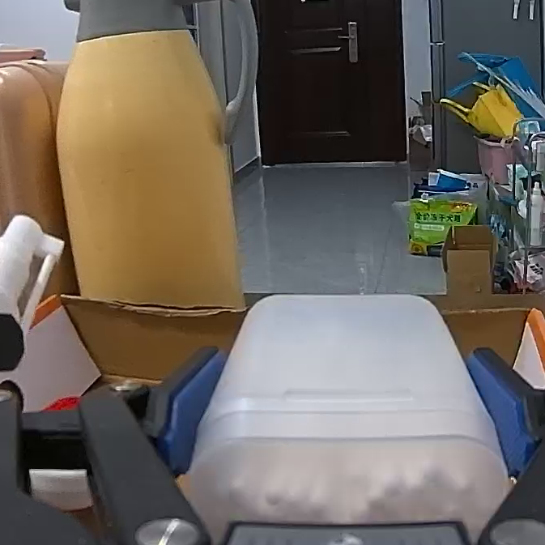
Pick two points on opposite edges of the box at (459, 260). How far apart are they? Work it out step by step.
True size ≈ 17.6 cm
Edges: (442, 260), (492, 260)
Size in pixels = 492 - 442 = 50 px
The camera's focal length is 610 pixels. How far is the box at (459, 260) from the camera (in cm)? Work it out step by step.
Distance = focal length * true size / size in pixels = 610 * 17.6 / 50 = 214.7 cm
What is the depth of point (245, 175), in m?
4.611
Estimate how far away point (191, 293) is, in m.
0.454
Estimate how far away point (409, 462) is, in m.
0.087
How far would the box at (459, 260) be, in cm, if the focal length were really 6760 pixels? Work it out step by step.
Distance = focal length * true size / size in pixels = 6760 * 17.6 / 50 = 2379.5 cm
